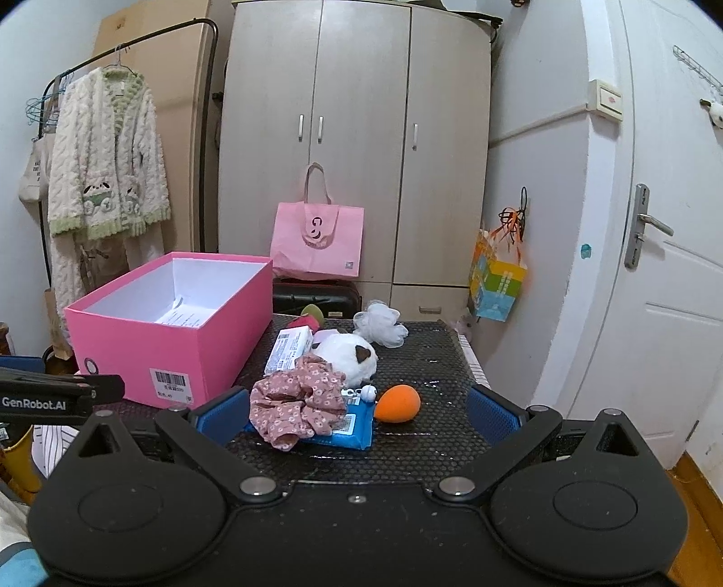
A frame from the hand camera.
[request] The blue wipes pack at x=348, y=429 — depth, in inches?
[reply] 12.8 in.
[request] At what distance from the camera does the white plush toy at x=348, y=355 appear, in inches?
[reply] 14.7 in.
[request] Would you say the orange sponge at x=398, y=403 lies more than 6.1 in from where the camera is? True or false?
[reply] True.
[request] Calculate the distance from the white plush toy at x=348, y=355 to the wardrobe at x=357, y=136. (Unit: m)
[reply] 1.026 m.
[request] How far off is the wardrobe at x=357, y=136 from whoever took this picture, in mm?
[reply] 1123 mm.
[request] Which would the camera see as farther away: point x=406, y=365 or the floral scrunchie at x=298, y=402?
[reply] Point x=406, y=365.
